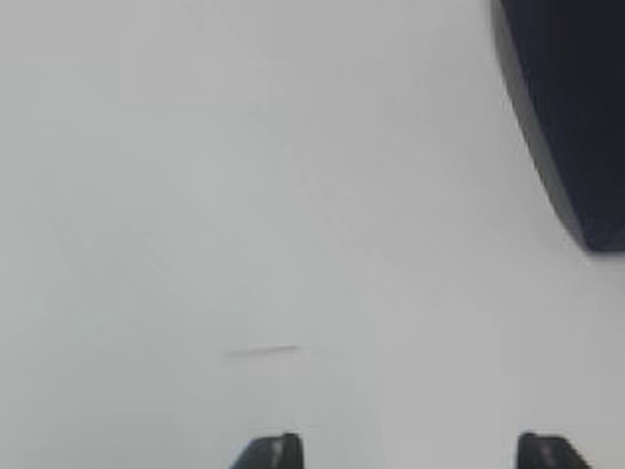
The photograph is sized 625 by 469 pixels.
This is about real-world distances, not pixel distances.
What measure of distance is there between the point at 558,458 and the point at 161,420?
0.942ft

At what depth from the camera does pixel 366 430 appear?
1.223 feet

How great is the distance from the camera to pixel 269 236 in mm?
433

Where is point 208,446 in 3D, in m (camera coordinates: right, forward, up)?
(-0.039, 0.370, -0.080)

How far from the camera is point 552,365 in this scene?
0.389 m

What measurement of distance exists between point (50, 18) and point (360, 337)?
10.03 inches

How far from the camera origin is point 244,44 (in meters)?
0.514

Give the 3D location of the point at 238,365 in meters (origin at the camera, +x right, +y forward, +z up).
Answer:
(-0.030, 0.392, -0.052)

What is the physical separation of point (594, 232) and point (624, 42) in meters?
0.083

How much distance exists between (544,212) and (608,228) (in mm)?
32

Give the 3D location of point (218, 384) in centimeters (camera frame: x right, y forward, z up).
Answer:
(-3.7, 38.6, -5.9)

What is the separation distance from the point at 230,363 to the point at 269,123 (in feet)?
0.445

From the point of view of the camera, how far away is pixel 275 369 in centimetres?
39.0

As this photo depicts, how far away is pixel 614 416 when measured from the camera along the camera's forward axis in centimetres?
37.4

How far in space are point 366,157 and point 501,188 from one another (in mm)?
65

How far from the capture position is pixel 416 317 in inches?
15.93

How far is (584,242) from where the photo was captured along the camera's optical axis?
43.0cm

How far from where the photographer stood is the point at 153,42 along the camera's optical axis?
0.513 metres
